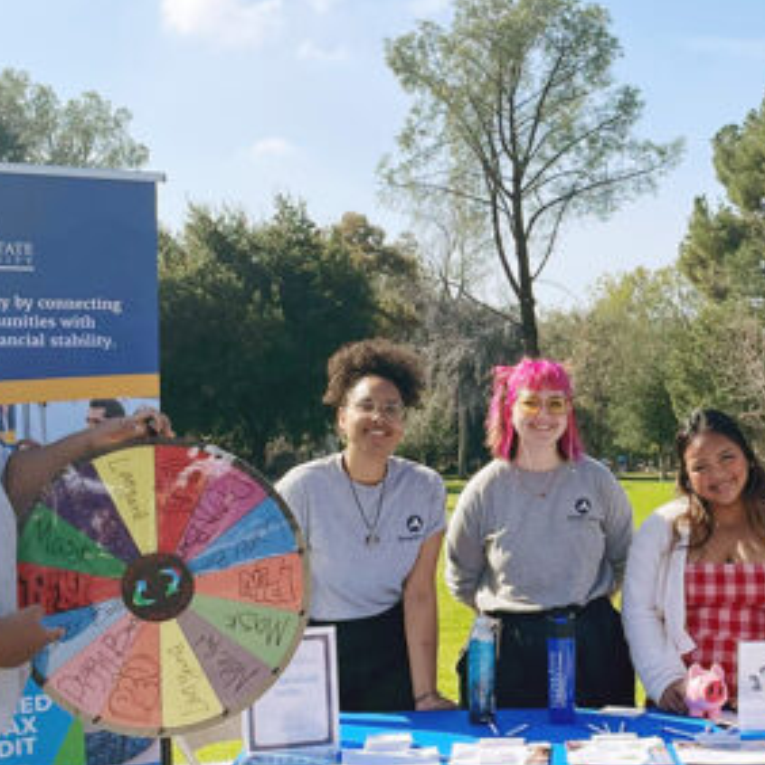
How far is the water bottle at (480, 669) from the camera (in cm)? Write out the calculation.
Opposite edges: (482, 613), (480, 724)
True size ≈ 29.0 cm
Size in pixels = √((482 − 480)² + (724 − 613)²) = 111 px
Focal length ≈ 1380 px
Depth = focal length × true size / size in pixels = 1380 × 29.0 / 111 = 360.5 cm
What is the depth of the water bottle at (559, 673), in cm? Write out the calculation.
Opposite edges: (561, 612), (561, 720)
True size ≈ 28.5 cm
Size in pixels = 720 − 612 = 108 px
Depth = focal length × true size / size in pixels = 1380 × 28.5 / 108 = 364.2 cm
